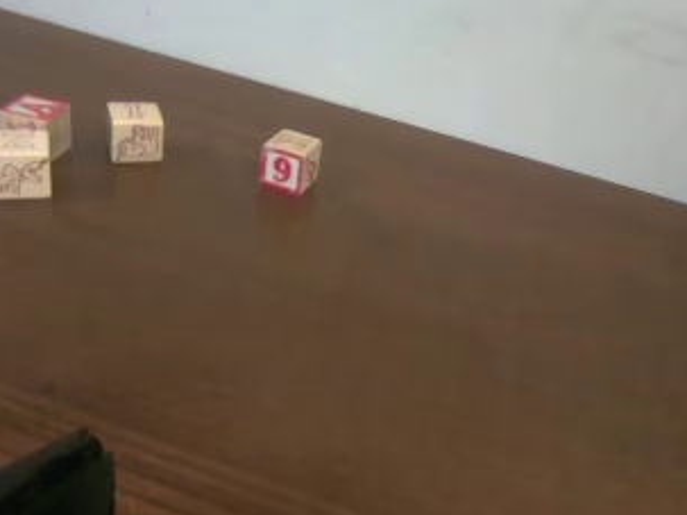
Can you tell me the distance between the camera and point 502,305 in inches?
16.93

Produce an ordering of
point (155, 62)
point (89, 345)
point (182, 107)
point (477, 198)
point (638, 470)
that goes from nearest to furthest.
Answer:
point (638, 470)
point (89, 345)
point (477, 198)
point (182, 107)
point (155, 62)

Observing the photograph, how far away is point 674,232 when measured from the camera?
544 millimetres

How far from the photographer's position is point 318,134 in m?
0.58

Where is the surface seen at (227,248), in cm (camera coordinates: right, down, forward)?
(-6.4, -0.6, 43.9)

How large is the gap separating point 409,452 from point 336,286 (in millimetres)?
121

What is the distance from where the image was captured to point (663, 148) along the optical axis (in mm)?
573

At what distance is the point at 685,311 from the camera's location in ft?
1.49

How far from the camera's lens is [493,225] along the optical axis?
507 mm

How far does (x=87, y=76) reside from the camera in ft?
1.97

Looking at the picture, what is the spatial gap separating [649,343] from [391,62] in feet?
1.05

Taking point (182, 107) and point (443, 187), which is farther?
point (182, 107)

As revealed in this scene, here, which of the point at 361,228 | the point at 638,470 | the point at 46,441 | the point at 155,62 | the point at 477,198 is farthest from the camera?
the point at 155,62

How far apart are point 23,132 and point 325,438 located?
0.26 metres

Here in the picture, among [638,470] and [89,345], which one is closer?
[638,470]

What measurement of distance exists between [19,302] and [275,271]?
12.5 centimetres

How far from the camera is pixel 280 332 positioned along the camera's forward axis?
38.5 centimetres

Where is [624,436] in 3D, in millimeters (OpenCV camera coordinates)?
(139, 89, 353)

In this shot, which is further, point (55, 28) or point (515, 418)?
point (55, 28)

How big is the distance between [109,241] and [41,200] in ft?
0.18

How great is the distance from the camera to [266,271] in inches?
16.76

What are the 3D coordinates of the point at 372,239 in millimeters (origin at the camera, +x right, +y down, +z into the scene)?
(20, -12, 469)

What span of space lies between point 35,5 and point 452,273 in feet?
1.55
